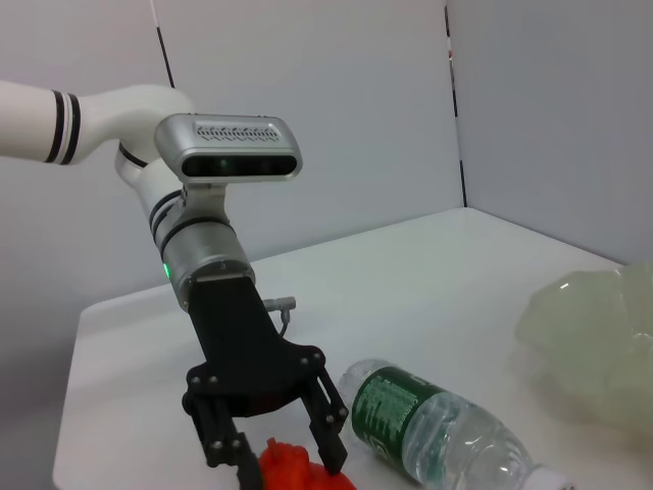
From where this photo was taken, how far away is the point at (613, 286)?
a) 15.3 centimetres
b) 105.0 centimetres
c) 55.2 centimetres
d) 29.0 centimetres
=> c
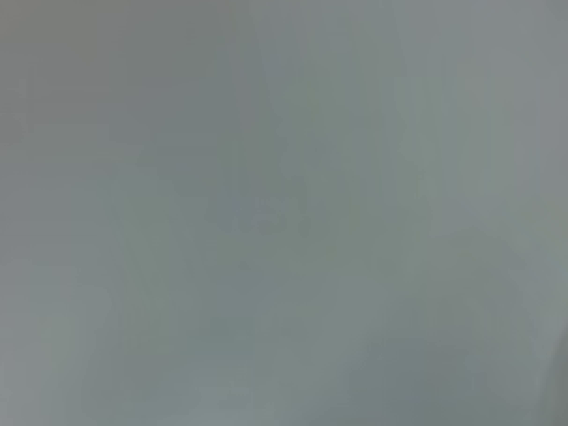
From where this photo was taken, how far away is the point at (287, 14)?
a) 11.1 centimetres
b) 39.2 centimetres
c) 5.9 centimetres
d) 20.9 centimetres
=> d
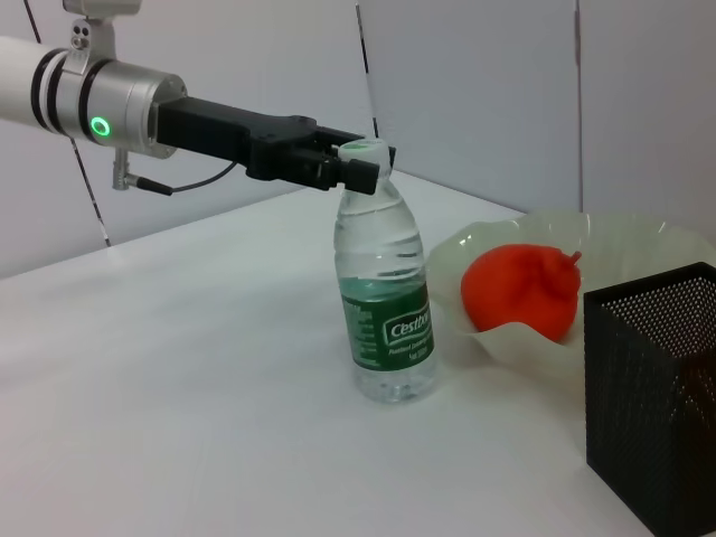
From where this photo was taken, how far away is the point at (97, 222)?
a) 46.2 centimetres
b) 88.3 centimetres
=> b
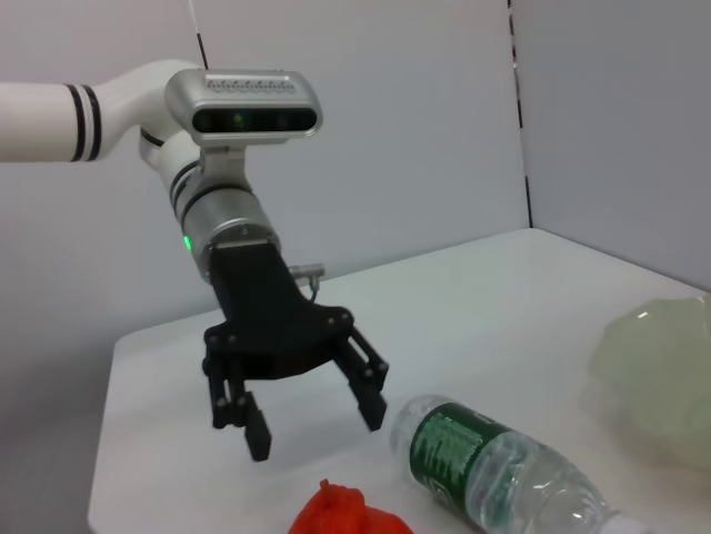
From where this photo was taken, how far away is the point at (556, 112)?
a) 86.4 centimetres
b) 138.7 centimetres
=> a
